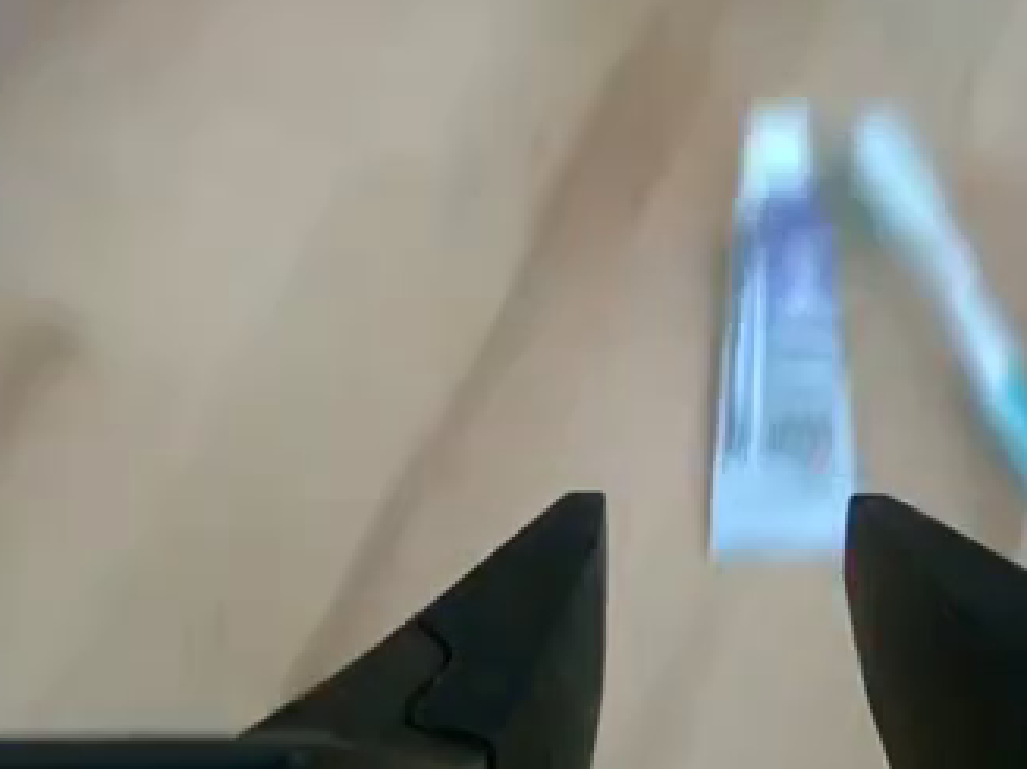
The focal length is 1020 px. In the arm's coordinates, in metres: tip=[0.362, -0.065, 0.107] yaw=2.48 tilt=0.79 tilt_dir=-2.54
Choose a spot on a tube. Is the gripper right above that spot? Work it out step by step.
Tube: at (780, 378)
Going straight down, the gripper lands at: (531, 666)
Offset right in the image ≈ 0.051 m
Offset up in the image ≈ 0.064 m
Image right, in the arm's axes = (cos(yaw), sin(yaw)) = (cos(2.48), sin(2.48)) = (-0.789, 0.614)
Image up, in the arm's axes = (-sin(yaw), cos(yaw)) = (-0.614, -0.789)
Move = offset right · image right + offset up · image up = 0.051 · (-0.789, 0.614) + 0.064 · (-0.614, -0.789) = (-0.080, -0.019) m
Goal = tip + move = (0.362, -0.065) + (-0.080, -0.019) = (0.282, -0.084) m
Length of the move = √((-0.080)² + (-0.019)²) = 0.082 m
Lined up (within 0.02 m)? 0.082 ≥ 0.02, so no
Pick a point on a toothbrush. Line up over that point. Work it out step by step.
Toothbrush: at (978, 362)
Going straight down, the gripper lands at: (531, 666)
Offset right in the image ≈ 0.105 m
Offset up in the image ≈ 0.074 m
Image right, in the arm's axes = (cos(yaw), sin(yaw)) = (cos(2.48), sin(2.48)) = (-0.789, 0.614)
Image up, in the arm's axes = (-sin(yaw), cos(yaw)) = (-0.614, -0.789)
Move = offset right · image right + offset up · image up = 0.105 · (-0.789, 0.614) + 0.074 · (-0.614, -0.789) = (-0.128, 0.006) m
Goal = tip + move = (0.362, -0.065) + (-0.128, 0.006) = (0.234, -0.059) m
Length of the move = √((-0.128)² + 0.006²) = 0.128 m
Lined up to begin with (within 0.02 m)? 0.128 ≥ 0.02, so no
